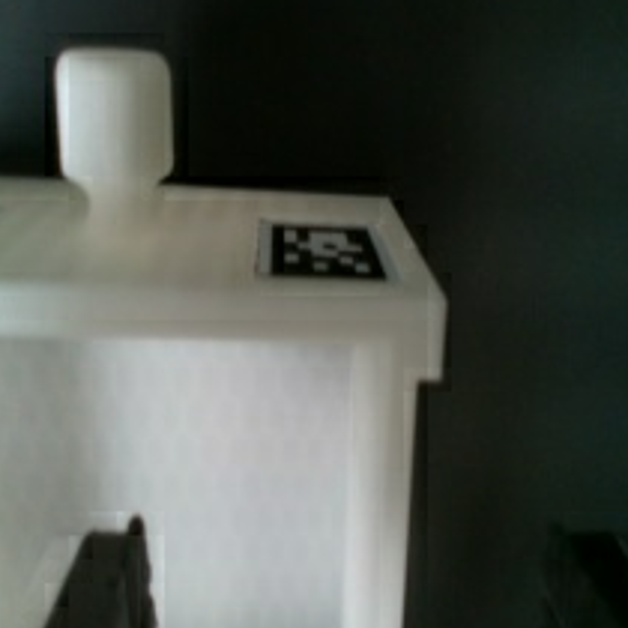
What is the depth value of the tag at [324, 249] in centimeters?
8.9 cm

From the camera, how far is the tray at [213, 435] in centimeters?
12.2 cm

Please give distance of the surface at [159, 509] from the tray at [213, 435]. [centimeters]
1.9 cm

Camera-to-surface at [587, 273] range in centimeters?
12.2 cm

